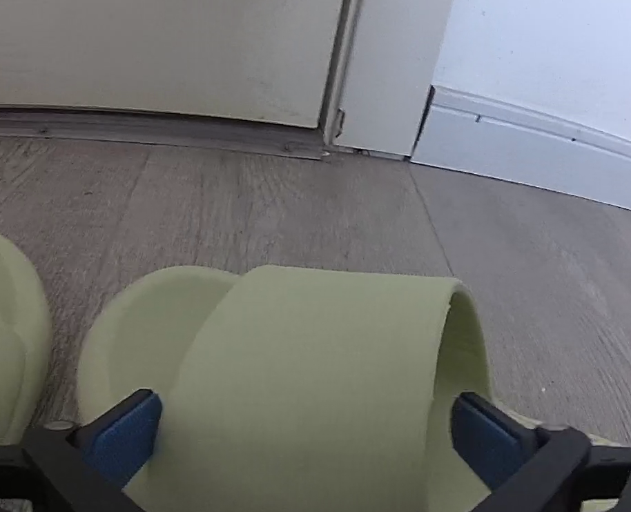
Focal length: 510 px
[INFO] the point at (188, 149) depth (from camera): 37.1 cm
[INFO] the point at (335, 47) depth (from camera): 36.0 cm
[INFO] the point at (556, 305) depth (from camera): 30.5 cm
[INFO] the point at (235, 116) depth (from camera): 38.6 cm
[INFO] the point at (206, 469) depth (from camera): 11.8 cm
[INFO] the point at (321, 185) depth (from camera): 36.1 cm
